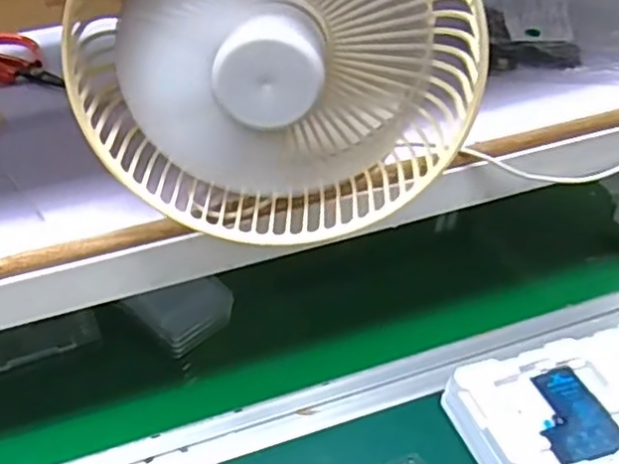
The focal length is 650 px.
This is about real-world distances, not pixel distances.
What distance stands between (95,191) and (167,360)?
0.260m

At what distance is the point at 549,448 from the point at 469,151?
235 millimetres

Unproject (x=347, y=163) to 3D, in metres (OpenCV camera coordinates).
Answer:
(0.021, -0.040, 0.400)

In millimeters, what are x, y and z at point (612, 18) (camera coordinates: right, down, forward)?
(246, -175, 588)

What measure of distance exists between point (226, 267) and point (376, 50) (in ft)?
0.571

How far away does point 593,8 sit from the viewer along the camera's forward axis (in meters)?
0.595

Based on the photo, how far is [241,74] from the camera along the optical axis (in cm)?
32.1

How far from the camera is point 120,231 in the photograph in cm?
39.4

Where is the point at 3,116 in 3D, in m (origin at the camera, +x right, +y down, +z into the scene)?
(-0.235, -0.089, 0.481)

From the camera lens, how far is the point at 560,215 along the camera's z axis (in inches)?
39.85

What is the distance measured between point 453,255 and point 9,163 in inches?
31.41

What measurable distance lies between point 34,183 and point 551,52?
1.346 feet

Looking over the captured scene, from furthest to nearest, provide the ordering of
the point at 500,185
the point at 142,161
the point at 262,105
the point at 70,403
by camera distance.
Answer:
the point at 70,403 → the point at 500,185 → the point at 142,161 → the point at 262,105

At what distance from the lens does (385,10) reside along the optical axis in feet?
1.128

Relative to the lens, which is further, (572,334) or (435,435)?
(572,334)

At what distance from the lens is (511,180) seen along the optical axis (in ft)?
1.681

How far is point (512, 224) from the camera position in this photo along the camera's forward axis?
3.447 ft

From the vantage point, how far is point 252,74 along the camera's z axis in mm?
321

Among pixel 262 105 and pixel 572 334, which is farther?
pixel 572 334

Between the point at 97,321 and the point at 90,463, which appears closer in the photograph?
the point at 90,463

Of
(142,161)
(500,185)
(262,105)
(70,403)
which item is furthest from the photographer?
(70,403)

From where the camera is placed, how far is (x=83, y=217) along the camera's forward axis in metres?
0.394

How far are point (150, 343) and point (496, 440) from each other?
31.9 cm
